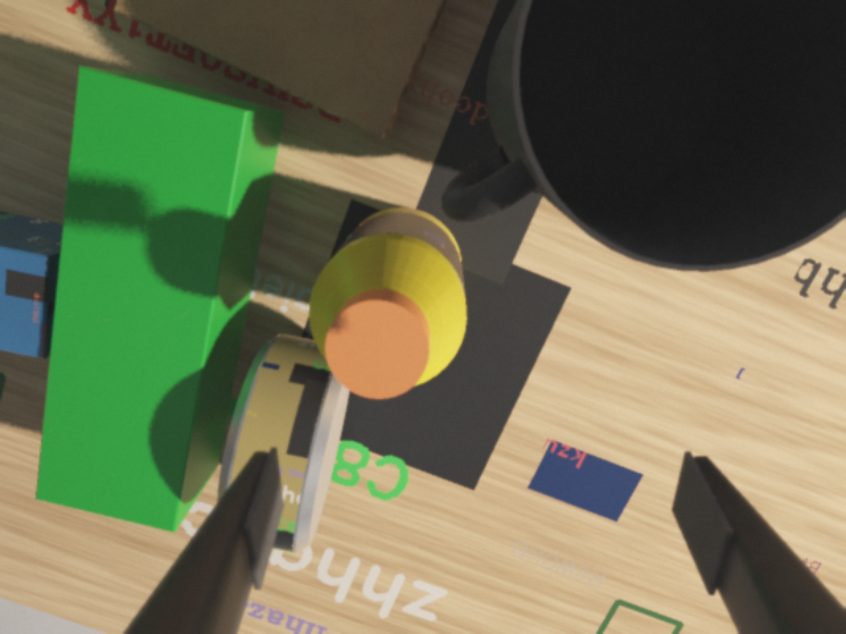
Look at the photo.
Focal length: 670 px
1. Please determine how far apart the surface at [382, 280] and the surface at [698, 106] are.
16.0 centimetres
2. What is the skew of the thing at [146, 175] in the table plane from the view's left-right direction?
76 degrees
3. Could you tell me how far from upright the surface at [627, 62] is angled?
90 degrees
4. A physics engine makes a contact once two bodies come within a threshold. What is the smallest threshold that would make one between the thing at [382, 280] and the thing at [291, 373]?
0.7 centimetres
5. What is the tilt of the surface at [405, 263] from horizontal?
58 degrees
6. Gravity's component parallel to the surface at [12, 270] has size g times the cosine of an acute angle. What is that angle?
90 degrees
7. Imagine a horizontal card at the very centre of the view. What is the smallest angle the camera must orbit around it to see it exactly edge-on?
73 degrees
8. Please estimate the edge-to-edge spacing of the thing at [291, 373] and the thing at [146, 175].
1.8 centimetres
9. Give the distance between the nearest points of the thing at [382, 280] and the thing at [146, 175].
3.7 centimetres
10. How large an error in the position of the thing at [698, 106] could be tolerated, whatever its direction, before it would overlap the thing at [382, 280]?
1.2 centimetres
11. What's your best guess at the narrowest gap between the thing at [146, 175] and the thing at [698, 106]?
7.1 centimetres
